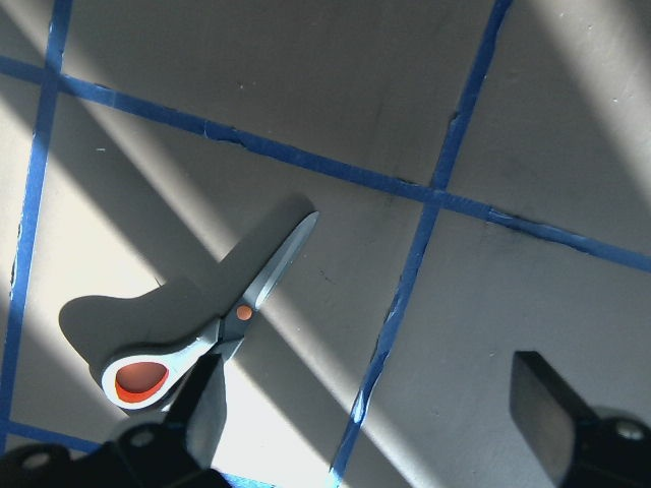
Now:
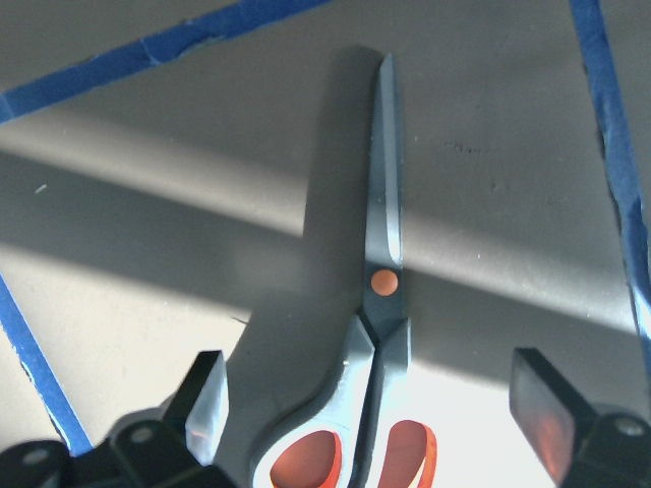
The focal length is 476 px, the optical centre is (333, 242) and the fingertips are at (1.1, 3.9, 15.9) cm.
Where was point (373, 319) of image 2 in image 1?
[227, 327]
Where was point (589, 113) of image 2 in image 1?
[390, 298]
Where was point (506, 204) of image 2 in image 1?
[326, 314]
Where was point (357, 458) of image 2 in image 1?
[171, 389]
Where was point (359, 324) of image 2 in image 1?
[217, 324]
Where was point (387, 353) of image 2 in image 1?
[221, 347]
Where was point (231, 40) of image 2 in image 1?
[249, 152]
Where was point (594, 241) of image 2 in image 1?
[356, 357]
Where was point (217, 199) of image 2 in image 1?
[188, 217]
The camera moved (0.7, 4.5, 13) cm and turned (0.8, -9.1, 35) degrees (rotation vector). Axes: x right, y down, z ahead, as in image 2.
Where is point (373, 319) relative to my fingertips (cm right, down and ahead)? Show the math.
In image 1: (227, 327)
Lens distortion: small
With the camera's turn undone = (227, 327) rotated by (-0.8, 9.1, -35) degrees = (368, 355)
Disparity in y = 355 - 319 = 36 px
Pixels from centre = 355 - 242 = 113 px
Depth = (focal length * move down - pixels from centre * move ahead) / disparity = (476 * 4.5 - 113 * 13) / 36 = (2142 - 1469) / 36 = 673 / 36 = 18.7 cm
Right of the camera = (x - centre x) * depth / focal length = (373 - 333) * 18.7 / 476 = 1.6 cm
Down from the camera = (y - centre y) * depth / focal length = (319 - 242) * 18.7 / 476 = 3.0 cm
From the fingertips = (right, down, depth) - fingertips = (1.6, 3.0, 18.7) - (1.1, 3.9, 15.9) = (0.5, -0.9, 2.8) cm
Between the fingers? no
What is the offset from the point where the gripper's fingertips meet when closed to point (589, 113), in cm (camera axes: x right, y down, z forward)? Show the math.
In image 1: (390, 298)
Lens distortion: small
With the camera's turn undone = (390, 298) rotated by (-0.8, 9.1, -35) degrees = (489, 239)
Disparity in y = 239 - 113 = 126 px
Pixels from centre = 239 - 242 = -3 px
Depth = (focal length * move down - pixels from centre * move ahead) / disparity = (476 * 4.5 - (-3) * 13) / 126 = (2142 - (-39)) / 126 = 2181 / 126 = 17.3 cm
Right of the camera = (x - centre x) * depth / focal length = (589 - 333) * 17.3 / 476 = 9.3 cm
Down from the camera = (y - centre y) * depth / focal length = (113 - 242) * 17.3 / 476 = -4.7 cm
From the fingertips = (right, down, depth) - fingertips = (9.3, -4.7, 17.3) - (1.1, 3.9, 15.9) = (8.2, -8.6, 1.4) cm
Between the fingers? no
